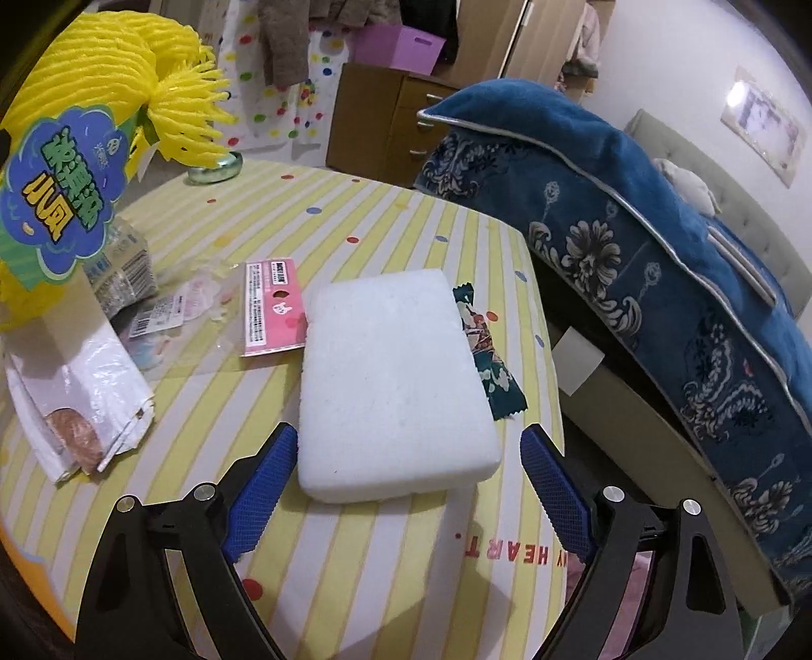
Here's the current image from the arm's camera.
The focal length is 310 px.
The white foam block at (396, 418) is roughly three inches across.
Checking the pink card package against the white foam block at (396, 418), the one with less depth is the white foam block.
